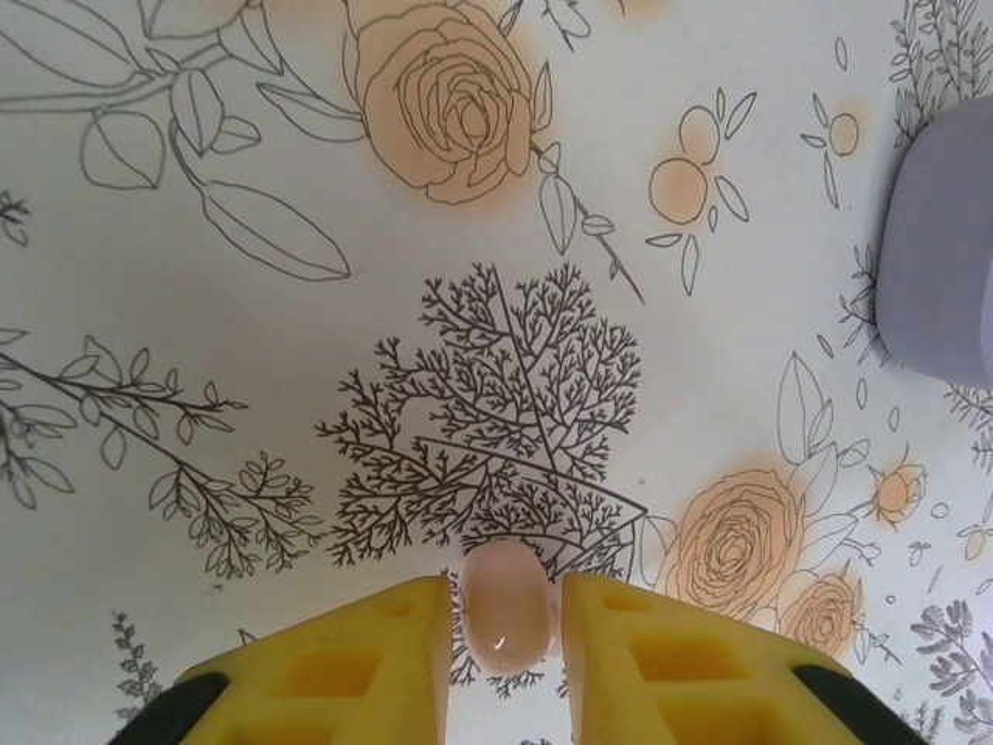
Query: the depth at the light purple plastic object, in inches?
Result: 4.6 inches, roughly.
